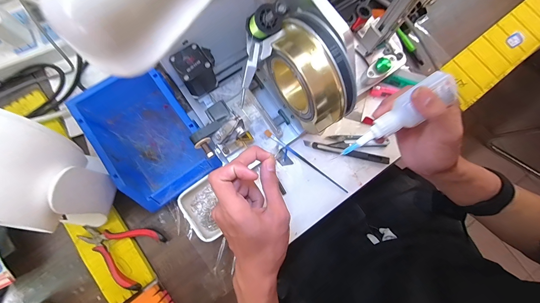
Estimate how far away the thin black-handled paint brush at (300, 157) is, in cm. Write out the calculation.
Edges: (265, 130), (345, 192)
True span across the line of sight ≈ 16.1 cm
Apparent span = √((345 − 265)² + (192 − 130)²) = 101 px
Focal length ≈ 250 px
Depth = focal length × true span ÷ apparent span = 250 × 16.1 ÷ 101 = 39.9 cm
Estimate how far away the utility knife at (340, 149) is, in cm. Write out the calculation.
Edges: (303, 142), (389, 161)
True span across the line of sight ≈ 14.4 cm
Apparent span = √((389 − 303)² + (161 − 142)²) = 88 px
Depth = focal length × true span ÷ apparent span = 250 × 14.4 ÷ 88 = 40.9 cm
